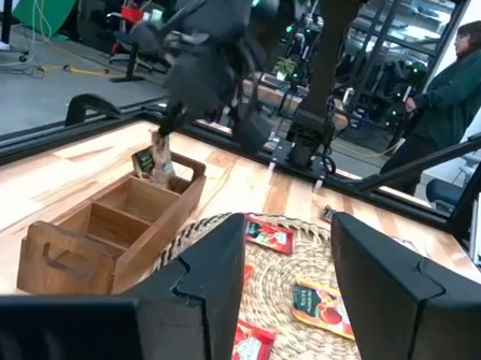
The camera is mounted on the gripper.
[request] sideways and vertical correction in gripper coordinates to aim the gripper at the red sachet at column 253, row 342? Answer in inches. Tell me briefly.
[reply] Shift 0.6 in to the left and 7.4 in down.
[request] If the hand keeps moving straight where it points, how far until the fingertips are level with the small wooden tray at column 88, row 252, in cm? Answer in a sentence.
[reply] Depth-wise, along the approach, the small wooden tray at column 88, row 252 lies in front of the fingers by 12.3 cm.
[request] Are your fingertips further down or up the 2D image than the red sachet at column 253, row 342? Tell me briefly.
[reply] The fingertips are further up in the 2D image.
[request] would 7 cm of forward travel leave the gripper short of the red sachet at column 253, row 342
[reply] Yes.
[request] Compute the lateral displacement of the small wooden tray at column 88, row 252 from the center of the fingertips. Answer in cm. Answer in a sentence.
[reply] The arm's lateral step to align the jaws with the small wooden tray at column 88, row 252 is 13.6 cm to the left.
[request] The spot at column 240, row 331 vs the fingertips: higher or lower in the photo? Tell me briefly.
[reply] In the photo, the spot at column 240, row 331 appears lower than the fingertips.
